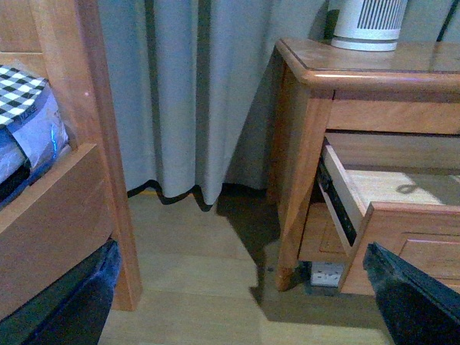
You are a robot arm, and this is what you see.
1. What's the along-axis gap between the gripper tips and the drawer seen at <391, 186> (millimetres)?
323 millimetres.
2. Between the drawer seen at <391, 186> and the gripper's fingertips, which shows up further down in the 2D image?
The gripper's fingertips.
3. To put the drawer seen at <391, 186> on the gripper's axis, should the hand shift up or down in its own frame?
Down.
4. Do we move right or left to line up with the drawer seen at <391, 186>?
Right.
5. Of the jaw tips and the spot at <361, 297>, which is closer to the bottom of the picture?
The spot at <361, 297>.
